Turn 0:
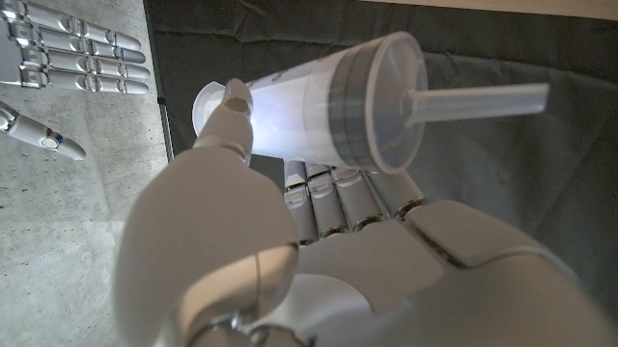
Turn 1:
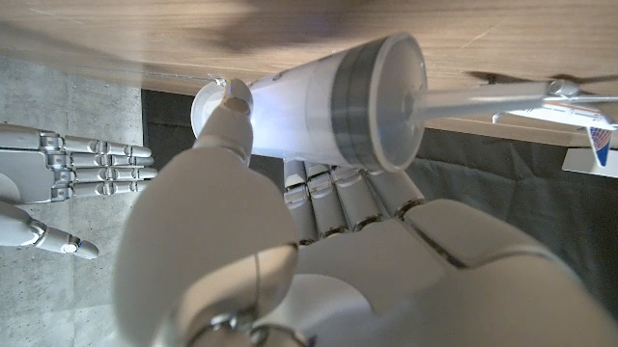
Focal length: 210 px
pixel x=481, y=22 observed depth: 11.5cm
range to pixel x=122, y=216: 88.4cm
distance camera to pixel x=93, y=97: 72.5cm
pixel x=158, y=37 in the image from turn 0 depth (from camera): 74.2cm
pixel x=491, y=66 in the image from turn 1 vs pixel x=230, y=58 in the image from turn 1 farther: pixel x=230, y=58 in the image from turn 1
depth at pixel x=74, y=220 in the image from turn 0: 74.6cm
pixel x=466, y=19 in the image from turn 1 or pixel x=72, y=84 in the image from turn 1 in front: pixel x=466, y=19 in the image from turn 1
